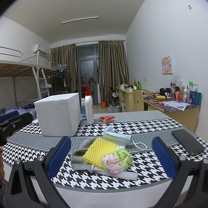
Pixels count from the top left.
### What depth would a depth sensor at the camera report for pixel (148, 91) in feet? Roughly is fine.
6 feet

### How far from pixel (98, 83) is the grey sock @ (78, 160) in feet? Roughly is fine.
13 feet

### Depth check: is pixel (29, 90) in front of the grey sock @ (78, 160) from the camera's point of view? True or false?
False

### I wonder if pixel (194, 127) is further away from the camera than pixel (114, 84). True or false?
False

### distance from camera to pixel (98, 83) in feet? Roughly is fine.
13 feet

